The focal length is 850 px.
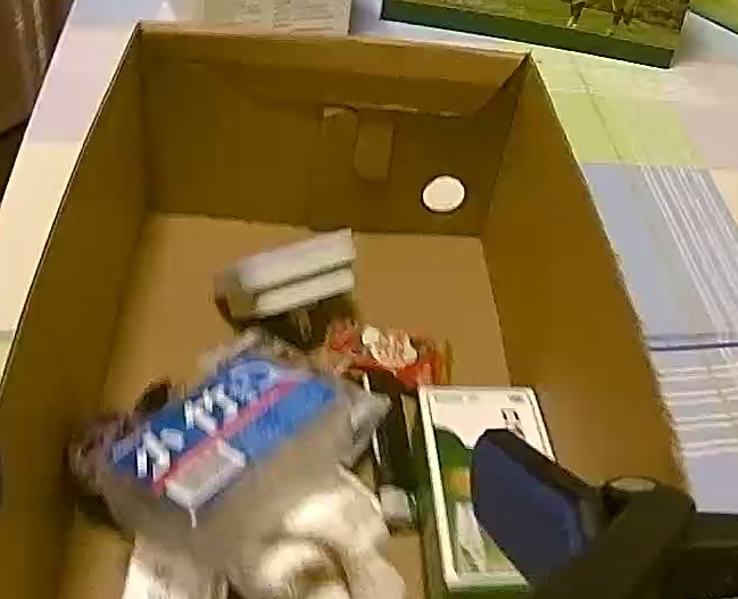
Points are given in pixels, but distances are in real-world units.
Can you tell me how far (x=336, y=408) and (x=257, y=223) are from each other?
22.0 cm

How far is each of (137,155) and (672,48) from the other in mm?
512

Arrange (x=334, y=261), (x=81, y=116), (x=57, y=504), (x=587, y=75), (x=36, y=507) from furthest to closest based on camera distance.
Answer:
1. (x=587, y=75)
2. (x=81, y=116)
3. (x=334, y=261)
4. (x=57, y=504)
5. (x=36, y=507)

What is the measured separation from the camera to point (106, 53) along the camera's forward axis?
2.056 feet

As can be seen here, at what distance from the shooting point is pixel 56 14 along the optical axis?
62.11 inches

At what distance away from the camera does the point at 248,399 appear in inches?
12.15

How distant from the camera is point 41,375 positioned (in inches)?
11.24

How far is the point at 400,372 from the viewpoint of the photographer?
420 millimetres

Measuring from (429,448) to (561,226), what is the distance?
0.117 metres

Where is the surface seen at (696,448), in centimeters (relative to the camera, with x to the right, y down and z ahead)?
(17.8, 8.1, 43.2)

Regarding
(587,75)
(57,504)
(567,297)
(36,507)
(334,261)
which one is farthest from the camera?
(587,75)

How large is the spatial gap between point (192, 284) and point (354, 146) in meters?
0.118

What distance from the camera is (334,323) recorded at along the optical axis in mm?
435

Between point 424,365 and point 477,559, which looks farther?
point 424,365

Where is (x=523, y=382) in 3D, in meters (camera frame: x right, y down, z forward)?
(0.078, 0.042, 0.423)

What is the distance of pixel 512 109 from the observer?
457mm

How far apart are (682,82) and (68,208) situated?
0.597m

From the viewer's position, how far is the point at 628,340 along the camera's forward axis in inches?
11.99

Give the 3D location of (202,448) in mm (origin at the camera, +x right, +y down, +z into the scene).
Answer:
(-56, 52, 287)

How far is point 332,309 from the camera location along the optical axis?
465mm

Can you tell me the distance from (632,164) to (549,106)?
237mm

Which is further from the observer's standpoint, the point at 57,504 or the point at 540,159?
the point at 540,159

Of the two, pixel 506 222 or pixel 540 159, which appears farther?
pixel 506 222
